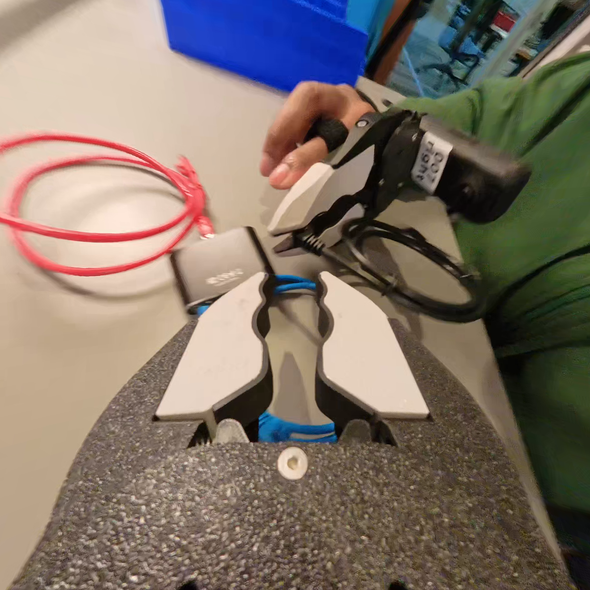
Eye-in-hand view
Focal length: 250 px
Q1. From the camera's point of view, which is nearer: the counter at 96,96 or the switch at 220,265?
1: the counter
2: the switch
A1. 2

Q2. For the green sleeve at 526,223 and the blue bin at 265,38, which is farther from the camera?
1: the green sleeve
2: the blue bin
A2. 2

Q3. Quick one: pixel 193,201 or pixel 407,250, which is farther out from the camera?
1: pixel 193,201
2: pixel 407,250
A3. 2

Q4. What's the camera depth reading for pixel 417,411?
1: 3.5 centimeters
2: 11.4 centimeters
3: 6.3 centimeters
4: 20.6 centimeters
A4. 3

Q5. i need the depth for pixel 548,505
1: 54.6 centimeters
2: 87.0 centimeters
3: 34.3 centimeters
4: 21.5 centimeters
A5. 4

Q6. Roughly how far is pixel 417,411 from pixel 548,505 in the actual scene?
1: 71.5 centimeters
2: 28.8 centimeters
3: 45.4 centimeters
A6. 2

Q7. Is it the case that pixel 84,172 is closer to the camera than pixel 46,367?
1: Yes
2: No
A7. 2

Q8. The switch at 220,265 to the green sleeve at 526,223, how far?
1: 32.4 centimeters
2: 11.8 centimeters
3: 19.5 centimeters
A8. 1

